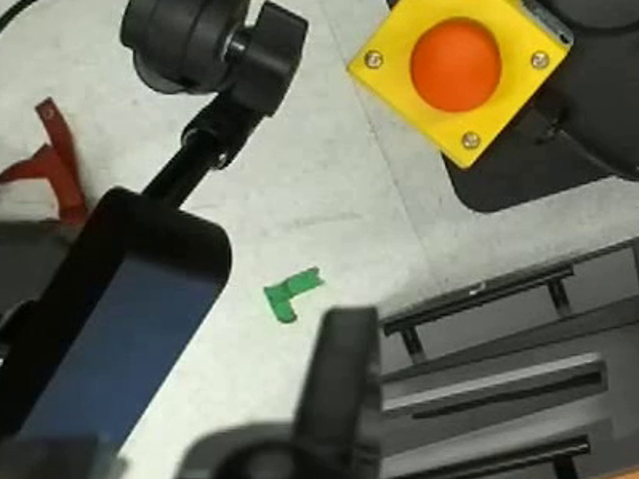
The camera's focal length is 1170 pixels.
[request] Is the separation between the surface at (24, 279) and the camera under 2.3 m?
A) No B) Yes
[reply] B
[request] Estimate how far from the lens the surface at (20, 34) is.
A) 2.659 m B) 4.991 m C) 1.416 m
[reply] C
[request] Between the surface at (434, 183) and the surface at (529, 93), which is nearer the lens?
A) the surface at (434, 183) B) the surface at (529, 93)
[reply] B
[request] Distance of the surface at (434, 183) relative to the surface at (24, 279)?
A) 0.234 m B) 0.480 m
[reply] B
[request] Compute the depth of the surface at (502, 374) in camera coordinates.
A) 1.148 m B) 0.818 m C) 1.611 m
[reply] A
